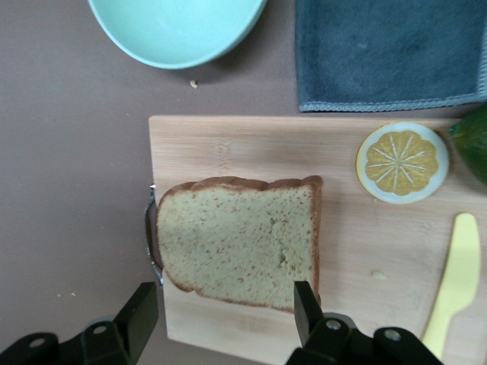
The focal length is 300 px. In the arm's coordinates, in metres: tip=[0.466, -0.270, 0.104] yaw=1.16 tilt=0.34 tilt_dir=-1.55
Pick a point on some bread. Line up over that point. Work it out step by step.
Bread: pixel (237, 239)
Spot straight below the gripper: (260, 234)
Offset right in the picture: about -0.019 m
Offset up in the picture: about -0.007 m
Picture right, in the arm's axes = (cos(yaw), sin(yaw)) = (cos(1.16), sin(1.16)) = (0.399, 0.917)
Picture up, in the arm's axes = (-sin(yaw), cos(yaw)) = (-0.917, 0.399)
Move = offset right * picture right + offset up * picture up = -0.019 * (0.399, 0.917) + (-0.007) * (-0.917, 0.399) = (-0.001, -0.020) m
Goal = tip + move = (0.466, -0.270) + (-0.001, -0.020) = (0.465, -0.290) m
Distance to move = sqrt((-0.001)^2 + (-0.020)^2) = 0.02002 m
Lined up before moving (within 0.02 m)? 0.02002 >= 0.02, so no
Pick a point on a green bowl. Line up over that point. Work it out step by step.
Green bowl: pixel (173, 34)
Spot straight below the gripper: (260, 234)
Offset right in the picture: about -0.072 m
Offset up in the picture: about 0.154 m
Picture right, in the arm's axes = (cos(yaw), sin(yaw)) = (cos(1.16), sin(1.16)) = (0.399, 0.917)
Picture up, in the arm's axes = (-sin(yaw), cos(yaw)) = (-0.917, 0.399)
Move = offset right * picture right + offset up * picture up = -0.072 * (0.399, 0.917) + 0.154 * (-0.917, 0.399) = (-0.170, -0.005) m
Goal = tip + move = (0.466, -0.270) + (-0.170, -0.005) = (0.296, -0.275) m
Distance to move = sqrt((-0.170)^2 + (-0.005)^2) = 0.170 m
Lined up before moving (within 0.02 m)? 0.170 >= 0.02, so no
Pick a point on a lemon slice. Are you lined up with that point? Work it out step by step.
Lemon slice: pixel (403, 163)
Spot straight below the gripper: (260, 234)
Offset right in the picture: about 0.101 m
Offset up in the picture: about 0.059 m
Picture right, in the arm's axes = (cos(yaw), sin(yaw)) = (cos(1.16), sin(1.16)) = (0.399, 0.917)
Picture up, in the arm's axes = (-sin(yaw), cos(yaw)) = (-0.917, 0.399)
Move = offset right * picture right + offset up * picture up = 0.101 * (0.399, 0.917) + 0.059 * (-0.917, 0.399) = (-0.014, 0.116) m
Goal = tip + move = (0.466, -0.270) + (-0.014, 0.116) = (0.452, -0.154) m
Distance to move = sqrt((-0.014)^2 + 0.116^2) = 0.117 m
Lined up (within 0.02 m)? 0.117 >= 0.02, so no
